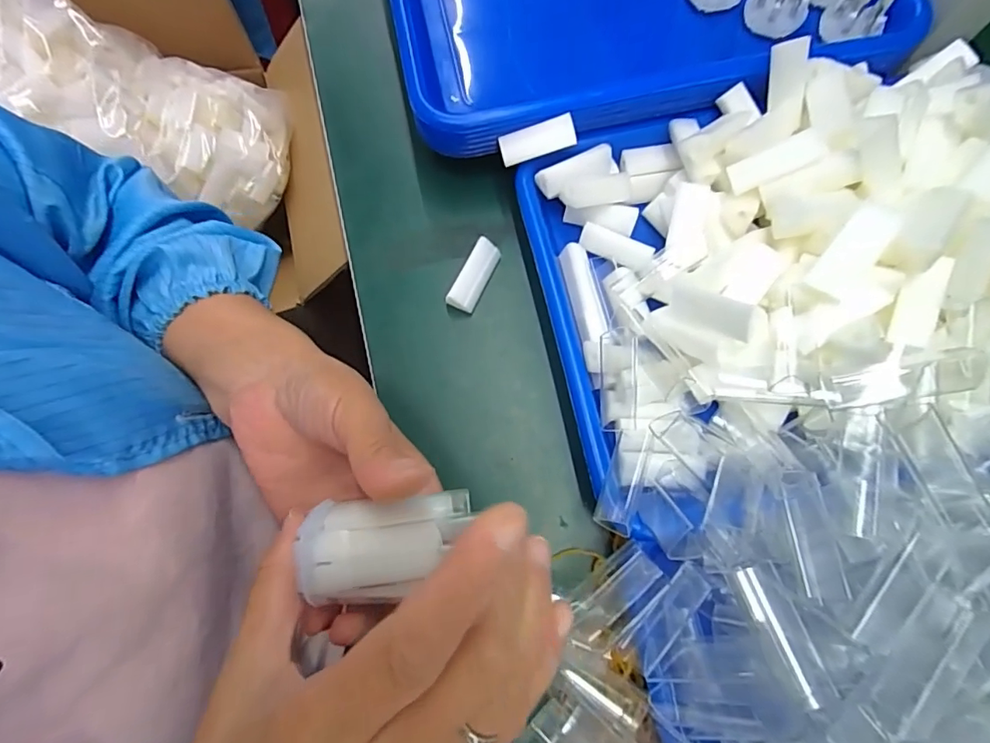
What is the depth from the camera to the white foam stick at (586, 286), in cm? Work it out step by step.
Edges: (568, 243), (598, 341)
Actual span parallel to the image plane ≈ 6.2 cm
Apparent span = √((598 − 568)² + (341 − 243)²) = 102 px
Focal length ≈ 500 px
Distance = focal length × actual span / apparent span = 500 × 6.2 / 102 = 30.4 cm
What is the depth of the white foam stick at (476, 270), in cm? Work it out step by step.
Edges: (491, 241), (456, 309)
Actual span parallel to the image plane ≈ 4.8 cm
Apparent span = √((491 − 456)² + (309 − 241)²) = 76 px
Distance = focal length × actual span / apparent span = 500 × 4.8 / 76 = 31.6 cm
